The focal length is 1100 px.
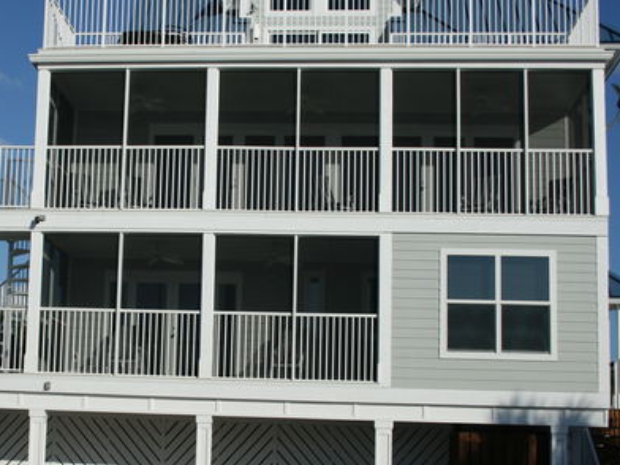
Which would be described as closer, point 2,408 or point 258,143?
point 2,408

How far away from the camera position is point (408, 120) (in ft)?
71.0

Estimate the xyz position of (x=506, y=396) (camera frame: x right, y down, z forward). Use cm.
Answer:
(316, 264, 1788)

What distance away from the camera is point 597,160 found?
18502 mm

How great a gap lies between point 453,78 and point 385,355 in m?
5.10

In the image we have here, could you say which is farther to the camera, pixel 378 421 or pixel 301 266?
pixel 301 266

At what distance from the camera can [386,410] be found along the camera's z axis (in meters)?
17.9

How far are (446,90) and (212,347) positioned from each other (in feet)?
21.0

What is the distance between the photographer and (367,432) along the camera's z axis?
1938cm

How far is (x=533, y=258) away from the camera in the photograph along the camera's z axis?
18322 mm

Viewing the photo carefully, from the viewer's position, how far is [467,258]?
60.3 feet

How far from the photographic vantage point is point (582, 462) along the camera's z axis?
19.3 meters

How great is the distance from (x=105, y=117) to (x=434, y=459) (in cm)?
926

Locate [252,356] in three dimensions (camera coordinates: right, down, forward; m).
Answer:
(-0.98, 2.10, 18.51)

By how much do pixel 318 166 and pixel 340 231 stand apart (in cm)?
141

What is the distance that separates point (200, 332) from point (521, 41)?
7603 millimetres

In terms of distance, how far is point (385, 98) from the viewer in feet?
62.0

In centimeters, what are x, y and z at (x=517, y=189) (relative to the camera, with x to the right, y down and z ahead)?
(346, -72, 1877)

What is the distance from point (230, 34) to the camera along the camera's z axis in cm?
2079

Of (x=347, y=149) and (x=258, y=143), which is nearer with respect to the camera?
(x=347, y=149)

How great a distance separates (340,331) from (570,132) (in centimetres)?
610
